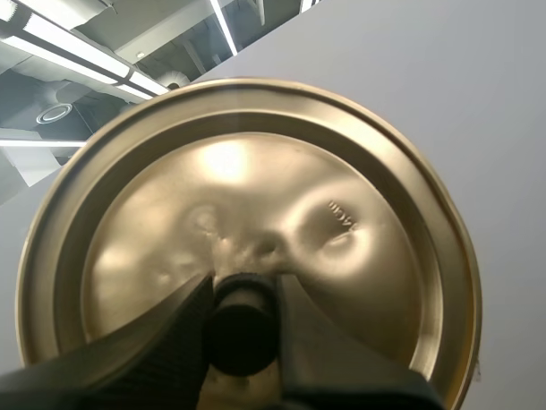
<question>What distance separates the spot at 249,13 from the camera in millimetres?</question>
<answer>2011 millimetres</answer>
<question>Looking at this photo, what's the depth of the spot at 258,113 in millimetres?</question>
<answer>141 millimetres</answer>
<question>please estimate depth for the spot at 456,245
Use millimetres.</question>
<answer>135 millimetres</answer>
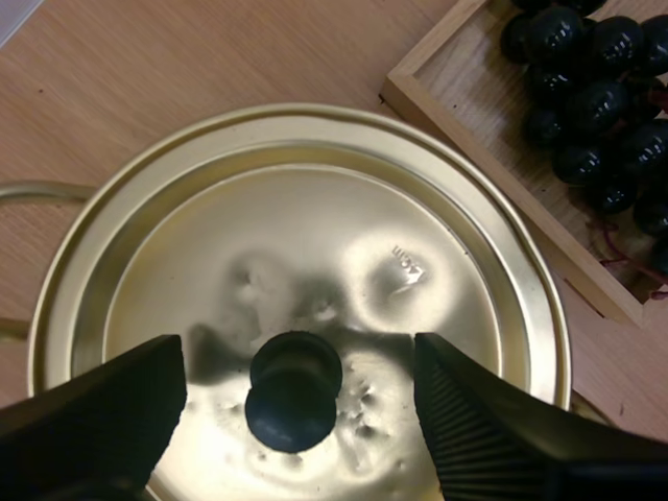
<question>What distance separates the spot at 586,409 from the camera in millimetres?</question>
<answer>204 millimetres</answer>
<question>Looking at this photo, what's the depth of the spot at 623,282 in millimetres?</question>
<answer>190 millimetres</answer>
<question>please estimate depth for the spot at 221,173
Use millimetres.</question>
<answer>128 millimetres</answer>
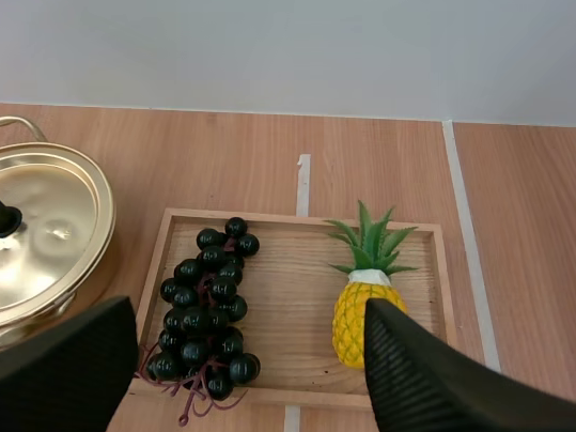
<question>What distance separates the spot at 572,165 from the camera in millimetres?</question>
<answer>438 millimetres</answer>
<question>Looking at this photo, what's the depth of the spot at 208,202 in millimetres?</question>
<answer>423 millimetres</answer>
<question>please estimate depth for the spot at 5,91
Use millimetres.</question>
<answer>479 millimetres</answer>
